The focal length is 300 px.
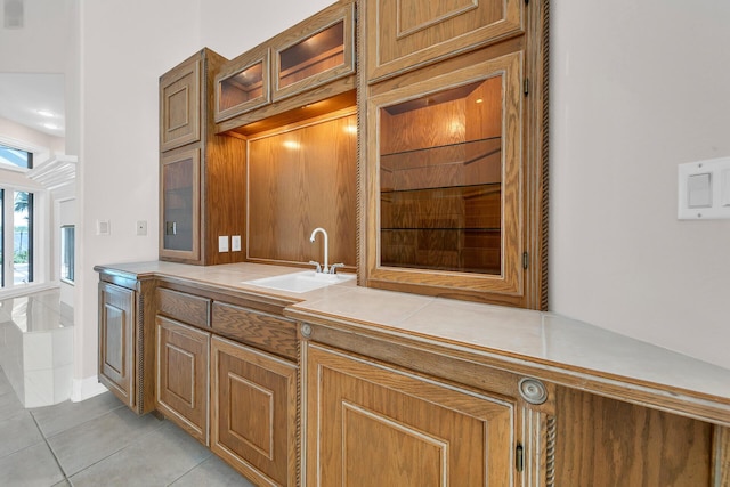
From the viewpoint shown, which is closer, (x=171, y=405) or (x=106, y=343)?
(x=171, y=405)

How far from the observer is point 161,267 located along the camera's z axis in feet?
6.49

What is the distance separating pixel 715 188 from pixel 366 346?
2.74 ft

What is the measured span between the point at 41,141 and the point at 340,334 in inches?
233

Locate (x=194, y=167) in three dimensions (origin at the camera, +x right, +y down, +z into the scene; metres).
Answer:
(-1.18, -0.53, 2.07)

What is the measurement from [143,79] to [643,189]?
3.04m

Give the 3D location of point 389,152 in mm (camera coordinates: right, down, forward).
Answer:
(105, -392, 1281)

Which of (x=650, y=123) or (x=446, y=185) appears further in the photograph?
(x=446, y=185)

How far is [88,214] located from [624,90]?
2.84 meters

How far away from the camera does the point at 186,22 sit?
2.50 metres

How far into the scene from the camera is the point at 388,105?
1.24 metres

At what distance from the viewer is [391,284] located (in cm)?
126

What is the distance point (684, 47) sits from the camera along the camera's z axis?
610mm

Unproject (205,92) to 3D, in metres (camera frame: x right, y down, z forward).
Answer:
(-1.06, -1.00, 1.98)

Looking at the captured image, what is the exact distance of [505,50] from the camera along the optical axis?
0.99 meters

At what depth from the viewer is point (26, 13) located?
271cm

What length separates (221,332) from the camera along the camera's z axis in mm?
1373

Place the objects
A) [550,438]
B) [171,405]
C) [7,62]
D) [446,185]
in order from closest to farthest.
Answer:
[550,438] < [446,185] < [171,405] < [7,62]

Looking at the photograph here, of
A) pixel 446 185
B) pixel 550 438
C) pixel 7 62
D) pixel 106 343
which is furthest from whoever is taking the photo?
pixel 7 62

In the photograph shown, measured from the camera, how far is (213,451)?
140 centimetres

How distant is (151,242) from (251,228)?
2.68 feet

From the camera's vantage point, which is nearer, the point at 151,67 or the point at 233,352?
the point at 233,352

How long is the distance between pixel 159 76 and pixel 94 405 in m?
2.43
